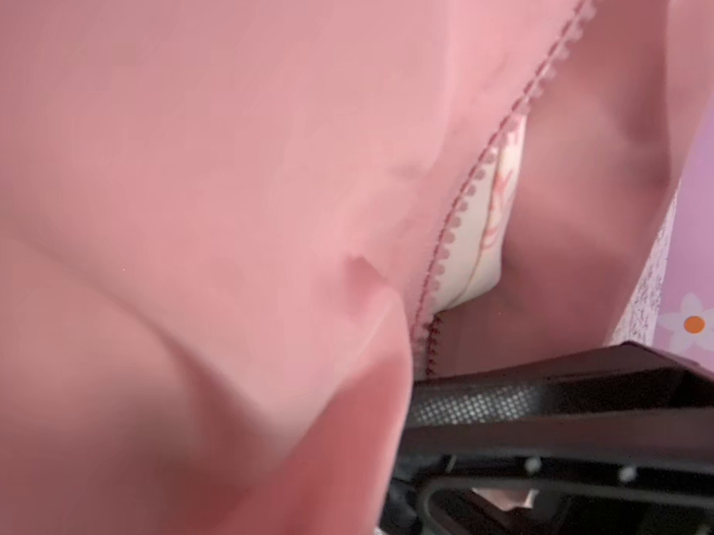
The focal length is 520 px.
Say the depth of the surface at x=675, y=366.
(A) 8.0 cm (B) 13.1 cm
B
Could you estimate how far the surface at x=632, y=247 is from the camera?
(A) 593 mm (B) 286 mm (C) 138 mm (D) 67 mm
C
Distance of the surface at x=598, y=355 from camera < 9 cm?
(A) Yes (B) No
B
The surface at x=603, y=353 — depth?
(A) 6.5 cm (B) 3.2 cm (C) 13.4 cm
C
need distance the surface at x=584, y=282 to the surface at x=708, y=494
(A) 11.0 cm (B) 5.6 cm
B
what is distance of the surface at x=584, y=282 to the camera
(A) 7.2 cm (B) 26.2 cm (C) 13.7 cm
C
